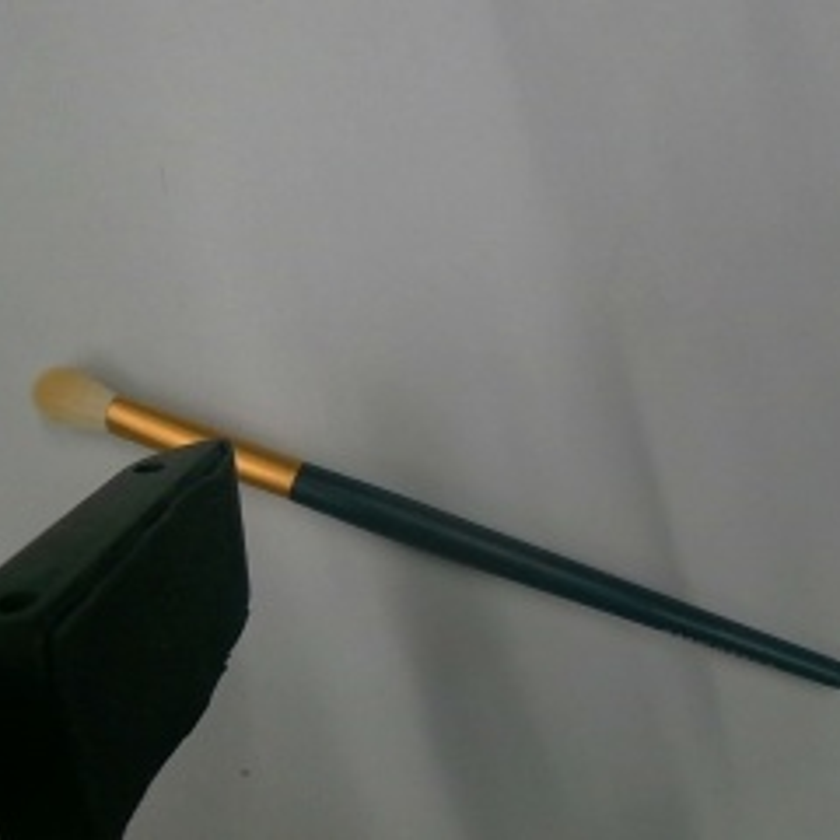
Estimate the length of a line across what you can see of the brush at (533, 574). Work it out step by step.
Physical span ≈ 15.7 cm
Edges: (36, 384), (824, 685)
Apparent span = √((824 − 36)² + (685 − 384)²) = 844 px
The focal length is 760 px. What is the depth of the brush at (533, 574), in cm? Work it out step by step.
Depth = focal length × physical span ÷ apparent span = 760 × 15.7 ÷ 844 = 14.1 cm
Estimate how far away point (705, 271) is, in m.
0.146
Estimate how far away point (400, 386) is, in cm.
14.3
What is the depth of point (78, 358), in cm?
13.9
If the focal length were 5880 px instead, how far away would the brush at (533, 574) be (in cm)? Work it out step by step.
Depth = focal length × physical span ÷ apparent span = 5880 × 15.7 ÷ 844 = 109.4 cm
